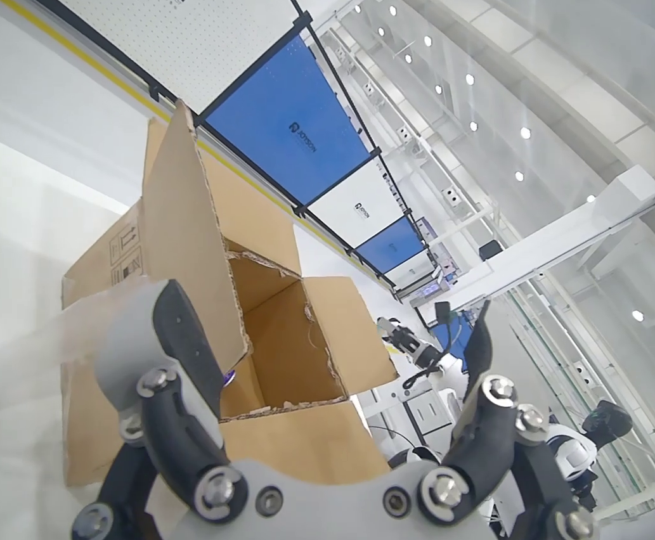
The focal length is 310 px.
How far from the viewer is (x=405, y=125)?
673.2 cm

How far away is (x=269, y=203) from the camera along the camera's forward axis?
0.56 m

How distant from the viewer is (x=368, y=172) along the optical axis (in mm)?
3455

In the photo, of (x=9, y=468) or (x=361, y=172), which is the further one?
(x=361, y=172)

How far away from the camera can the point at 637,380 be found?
16.835ft

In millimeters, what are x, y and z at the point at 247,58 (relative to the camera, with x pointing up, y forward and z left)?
(1470, 2140, 557)

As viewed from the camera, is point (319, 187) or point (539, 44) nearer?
point (319, 187)

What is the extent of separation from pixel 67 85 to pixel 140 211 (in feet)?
6.12

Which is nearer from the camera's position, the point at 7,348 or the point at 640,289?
the point at 7,348

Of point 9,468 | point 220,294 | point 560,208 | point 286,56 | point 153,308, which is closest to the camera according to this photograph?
point 153,308

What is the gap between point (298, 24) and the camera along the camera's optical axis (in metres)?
2.07

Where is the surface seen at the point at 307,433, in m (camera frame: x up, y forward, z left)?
(-0.178, 0.318, 0.021)

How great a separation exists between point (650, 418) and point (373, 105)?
8.26 metres

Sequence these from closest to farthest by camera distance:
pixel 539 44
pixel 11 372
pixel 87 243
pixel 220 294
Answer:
pixel 220 294 → pixel 11 372 → pixel 87 243 → pixel 539 44

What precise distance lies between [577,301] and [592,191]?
2.42 meters

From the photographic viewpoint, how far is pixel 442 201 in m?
6.63

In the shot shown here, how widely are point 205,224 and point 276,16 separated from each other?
95.61 inches

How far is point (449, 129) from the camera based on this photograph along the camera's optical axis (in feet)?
22.67

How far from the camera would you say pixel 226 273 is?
174mm

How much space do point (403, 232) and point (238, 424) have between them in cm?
459.2

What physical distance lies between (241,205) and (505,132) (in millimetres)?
6921

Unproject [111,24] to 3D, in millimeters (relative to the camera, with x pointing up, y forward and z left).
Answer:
(1437, 1742, 1266)

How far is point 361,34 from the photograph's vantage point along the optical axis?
695.8 centimetres
